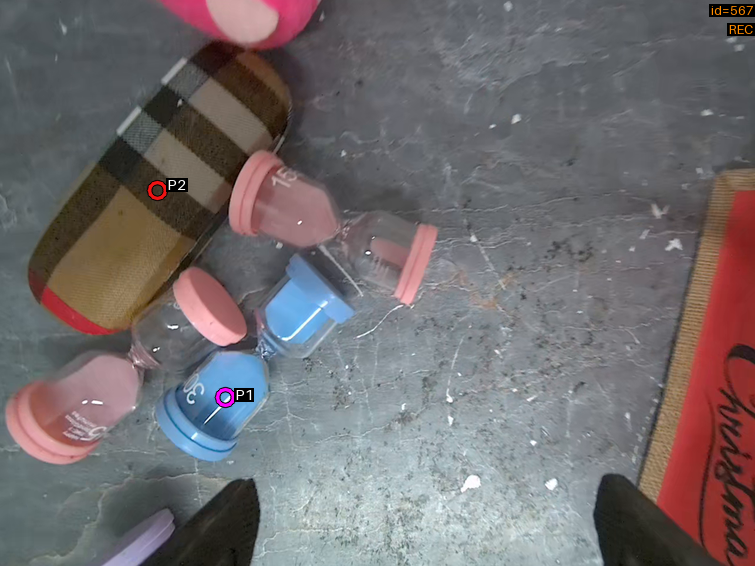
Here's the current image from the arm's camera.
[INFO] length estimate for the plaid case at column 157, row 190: 160 mm
